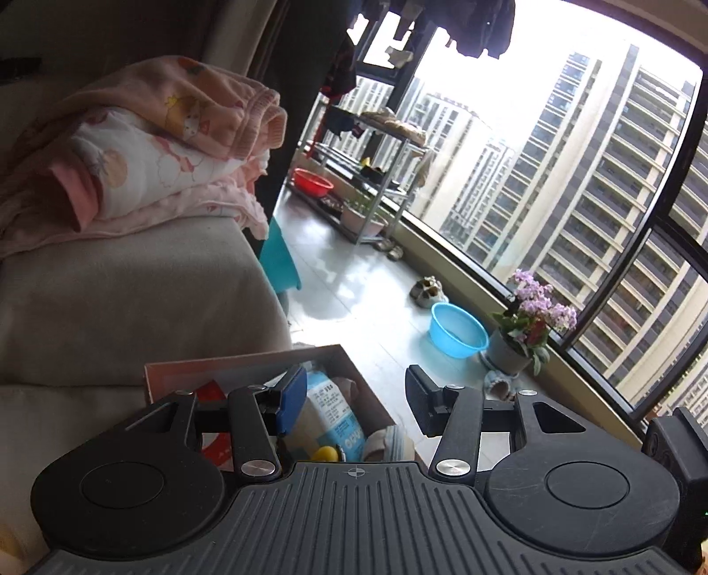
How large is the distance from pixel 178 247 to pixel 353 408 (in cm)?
22.5

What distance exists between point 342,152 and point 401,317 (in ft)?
5.350

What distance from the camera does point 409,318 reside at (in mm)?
1678

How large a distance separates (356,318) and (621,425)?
1.571 m

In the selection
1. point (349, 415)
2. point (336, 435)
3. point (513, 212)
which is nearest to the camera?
point (336, 435)

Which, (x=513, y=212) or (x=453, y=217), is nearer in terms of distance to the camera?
(x=513, y=212)

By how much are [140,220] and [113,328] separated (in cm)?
9.2

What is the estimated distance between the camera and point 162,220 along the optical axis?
0.809 feet

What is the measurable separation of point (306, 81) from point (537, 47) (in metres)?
1.896

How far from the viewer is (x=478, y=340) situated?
1597 mm

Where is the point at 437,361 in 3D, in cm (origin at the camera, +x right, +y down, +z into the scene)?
(38.1, 31.5, 146.7)

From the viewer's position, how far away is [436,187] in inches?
87.99

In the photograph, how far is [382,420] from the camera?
11.51 inches

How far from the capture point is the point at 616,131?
1.339 metres

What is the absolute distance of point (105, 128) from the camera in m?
0.177

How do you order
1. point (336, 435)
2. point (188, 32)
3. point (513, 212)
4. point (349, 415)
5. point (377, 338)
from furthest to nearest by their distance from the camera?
point (513, 212) > point (377, 338) > point (188, 32) > point (349, 415) > point (336, 435)

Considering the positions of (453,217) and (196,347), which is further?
(453,217)

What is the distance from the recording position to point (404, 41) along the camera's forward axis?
1987 millimetres

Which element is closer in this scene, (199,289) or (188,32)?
(199,289)

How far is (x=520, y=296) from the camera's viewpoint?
57.99 inches

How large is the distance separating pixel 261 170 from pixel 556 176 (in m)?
1.917

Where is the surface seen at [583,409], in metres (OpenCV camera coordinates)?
(1.263, 0.646, 1.427)

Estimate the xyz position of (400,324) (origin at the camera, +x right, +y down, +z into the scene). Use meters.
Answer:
(0.224, 0.155, 1.600)
